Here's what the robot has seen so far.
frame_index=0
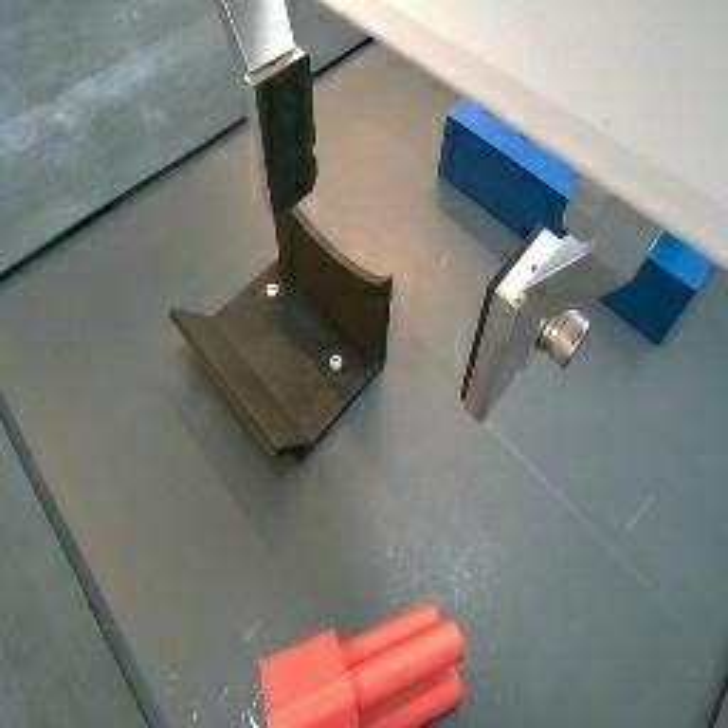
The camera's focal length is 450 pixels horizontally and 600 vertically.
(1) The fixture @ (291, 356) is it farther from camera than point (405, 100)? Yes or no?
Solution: no
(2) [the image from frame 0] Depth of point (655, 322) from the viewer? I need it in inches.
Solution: Point (655, 322) sits about 13.7 inches away.
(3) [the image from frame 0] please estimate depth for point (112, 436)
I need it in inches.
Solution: Roughly 12.5 inches.
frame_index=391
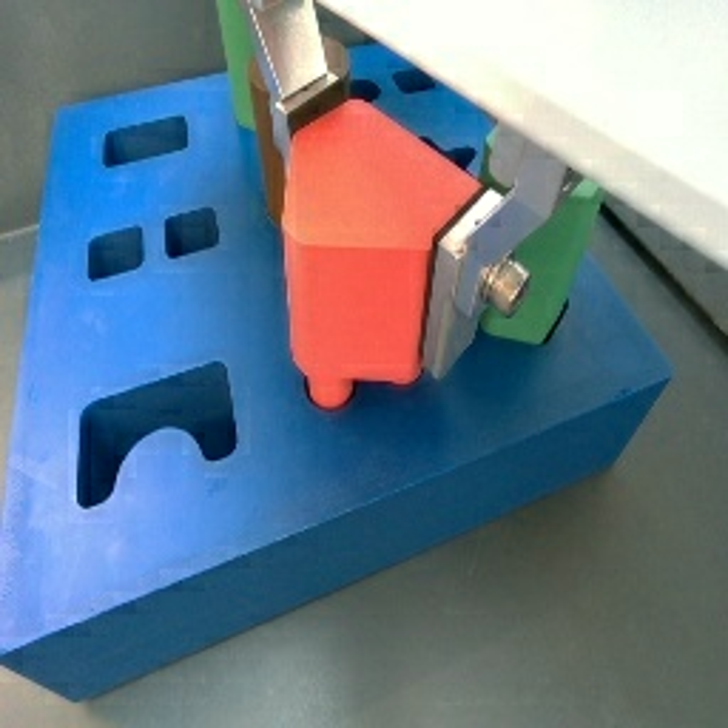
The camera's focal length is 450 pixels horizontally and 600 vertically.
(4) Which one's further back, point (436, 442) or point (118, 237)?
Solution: Point (118, 237) is the farther one.
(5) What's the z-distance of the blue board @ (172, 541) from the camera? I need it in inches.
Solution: 5.1 inches, roughly.
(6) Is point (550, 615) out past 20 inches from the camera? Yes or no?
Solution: no
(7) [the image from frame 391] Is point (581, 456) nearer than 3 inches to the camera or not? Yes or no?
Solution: no
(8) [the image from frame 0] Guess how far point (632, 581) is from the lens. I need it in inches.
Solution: 10.9 inches or so.
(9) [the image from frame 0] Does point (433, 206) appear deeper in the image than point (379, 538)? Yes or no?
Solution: yes
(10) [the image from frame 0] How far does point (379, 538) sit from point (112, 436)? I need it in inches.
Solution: Straight line: 7.8 inches.
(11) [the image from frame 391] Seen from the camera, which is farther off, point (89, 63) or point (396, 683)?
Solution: Point (89, 63), I'd say.
